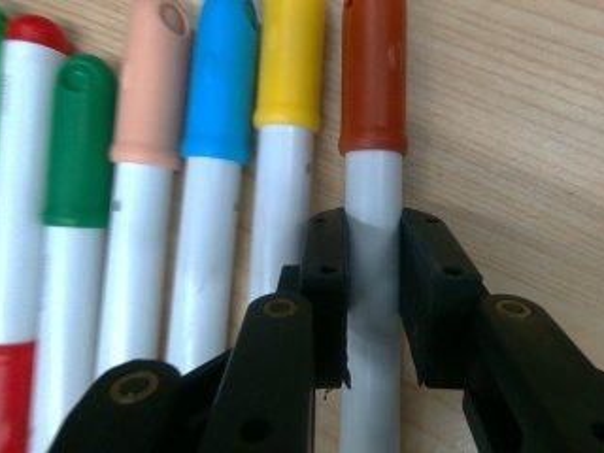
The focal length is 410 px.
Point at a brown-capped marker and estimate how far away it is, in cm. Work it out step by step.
Pixel: (370, 104)
Endpoints: (342, 77), (404, 77)
Span in pixels = 404 - 342 = 62 px
True span ≈ 1.3 cm
Distance = focal length × true span / span in pixels = 410 × 1.3 / 62 = 8.6 cm
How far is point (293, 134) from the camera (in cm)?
10.4
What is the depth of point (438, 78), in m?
0.12
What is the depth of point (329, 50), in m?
0.12
